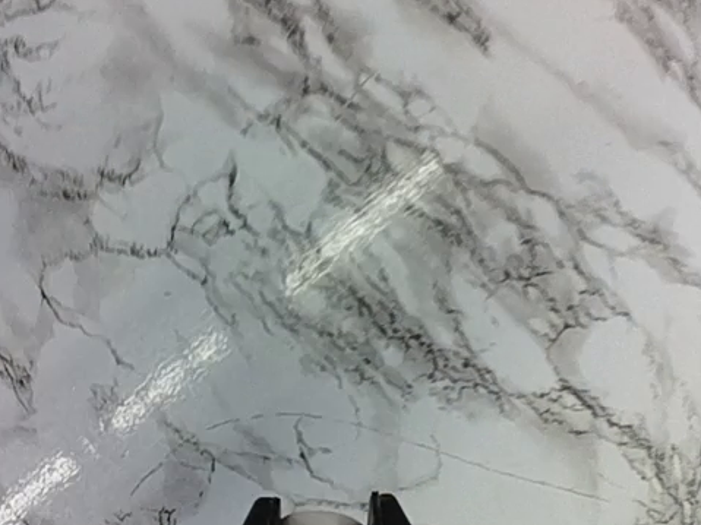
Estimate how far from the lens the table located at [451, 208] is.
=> About 21.9 centimeters.
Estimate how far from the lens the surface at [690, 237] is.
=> About 24.6 centimeters.
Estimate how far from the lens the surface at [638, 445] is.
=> About 23.4 centimeters.
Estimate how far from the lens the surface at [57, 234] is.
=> About 18.9 centimeters.
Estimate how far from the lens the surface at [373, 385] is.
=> About 21.0 centimeters.
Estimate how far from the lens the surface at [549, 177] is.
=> About 22.9 centimeters.
